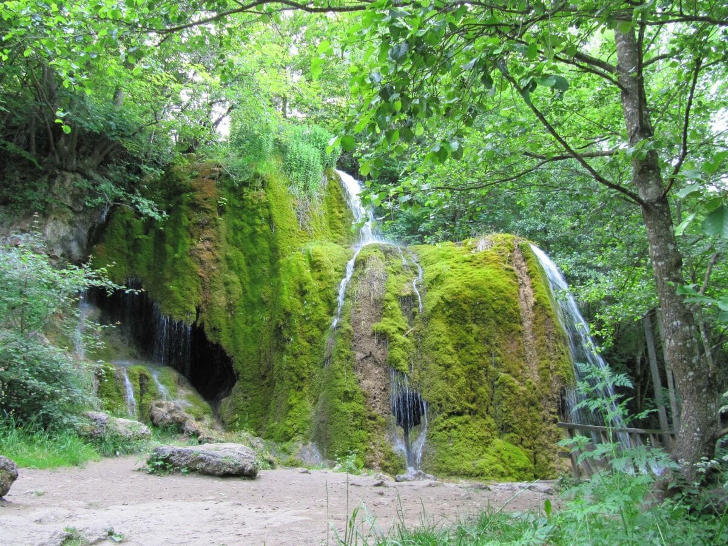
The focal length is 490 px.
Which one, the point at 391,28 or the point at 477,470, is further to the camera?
the point at 477,470

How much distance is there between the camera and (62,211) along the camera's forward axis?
1201cm

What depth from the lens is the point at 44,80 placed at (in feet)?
35.7

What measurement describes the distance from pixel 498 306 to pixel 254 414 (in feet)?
18.6

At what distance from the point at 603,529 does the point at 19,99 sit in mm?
14183

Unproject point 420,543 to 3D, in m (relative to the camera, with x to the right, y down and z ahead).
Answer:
(0.33, 1.57, 2.82)

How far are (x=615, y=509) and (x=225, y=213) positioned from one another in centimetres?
1229

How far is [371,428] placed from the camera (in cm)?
890

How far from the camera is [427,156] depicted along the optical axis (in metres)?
3.44

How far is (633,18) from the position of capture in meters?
3.39

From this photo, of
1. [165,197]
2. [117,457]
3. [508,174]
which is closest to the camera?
[508,174]

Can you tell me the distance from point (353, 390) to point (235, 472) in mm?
3072

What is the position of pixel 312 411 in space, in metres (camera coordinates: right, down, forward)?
(-1.00, 2.71, 9.51)

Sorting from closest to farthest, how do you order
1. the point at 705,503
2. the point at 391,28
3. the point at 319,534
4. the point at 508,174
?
the point at 391,28 < the point at 705,503 < the point at 319,534 < the point at 508,174

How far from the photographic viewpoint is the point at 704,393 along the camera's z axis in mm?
3580

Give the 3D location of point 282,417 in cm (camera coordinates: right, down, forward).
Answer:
(-164, 292, 980)

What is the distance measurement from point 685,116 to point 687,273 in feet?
17.8

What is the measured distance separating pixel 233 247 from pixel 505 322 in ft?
23.9

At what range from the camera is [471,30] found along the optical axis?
3205 millimetres

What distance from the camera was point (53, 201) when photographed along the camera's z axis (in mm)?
11789

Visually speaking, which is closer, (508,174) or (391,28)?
(391,28)

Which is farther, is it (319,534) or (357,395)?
(357,395)

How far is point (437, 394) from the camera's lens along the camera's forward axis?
8969 millimetres
